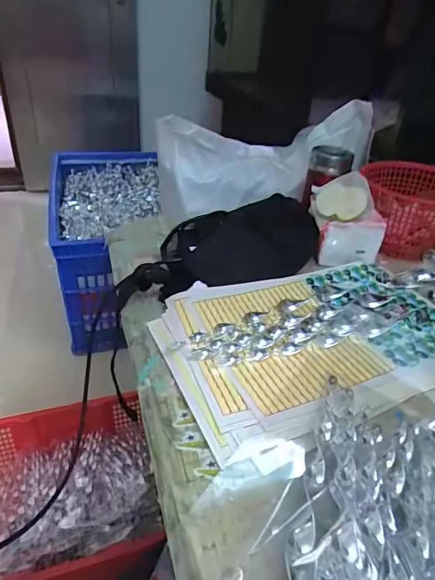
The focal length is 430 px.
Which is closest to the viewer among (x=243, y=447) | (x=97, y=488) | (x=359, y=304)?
(x=243, y=447)

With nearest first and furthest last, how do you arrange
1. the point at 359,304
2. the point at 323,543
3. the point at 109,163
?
the point at 323,543 → the point at 359,304 → the point at 109,163

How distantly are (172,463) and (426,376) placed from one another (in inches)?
11.84

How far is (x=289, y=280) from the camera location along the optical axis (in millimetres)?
621

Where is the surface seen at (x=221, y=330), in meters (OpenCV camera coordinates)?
(0.005, 0.048, 0.505)

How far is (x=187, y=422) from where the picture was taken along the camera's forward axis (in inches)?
16.54

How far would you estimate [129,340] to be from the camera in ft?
1.703

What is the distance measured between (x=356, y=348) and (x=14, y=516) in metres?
0.718

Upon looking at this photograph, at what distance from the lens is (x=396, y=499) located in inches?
14.15

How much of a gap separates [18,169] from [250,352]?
93.26 inches

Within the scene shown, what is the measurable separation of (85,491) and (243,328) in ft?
1.825

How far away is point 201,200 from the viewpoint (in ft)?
2.892

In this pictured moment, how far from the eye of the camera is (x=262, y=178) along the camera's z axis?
0.860 metres

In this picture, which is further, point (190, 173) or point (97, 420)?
point (97, 420)

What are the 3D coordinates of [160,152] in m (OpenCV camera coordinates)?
(-0.116, -0.280, 0.867)

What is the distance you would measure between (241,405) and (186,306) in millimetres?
164

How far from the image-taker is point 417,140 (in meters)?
1.277

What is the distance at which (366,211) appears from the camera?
2.160ft

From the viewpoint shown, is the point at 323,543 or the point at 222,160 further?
the point at 222,160

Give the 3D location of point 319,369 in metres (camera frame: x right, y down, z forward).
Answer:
(0.115, 0.089, 0.477)

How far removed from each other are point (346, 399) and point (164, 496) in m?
0.202

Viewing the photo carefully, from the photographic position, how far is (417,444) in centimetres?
39.9

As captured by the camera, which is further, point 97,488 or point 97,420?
point 97,420
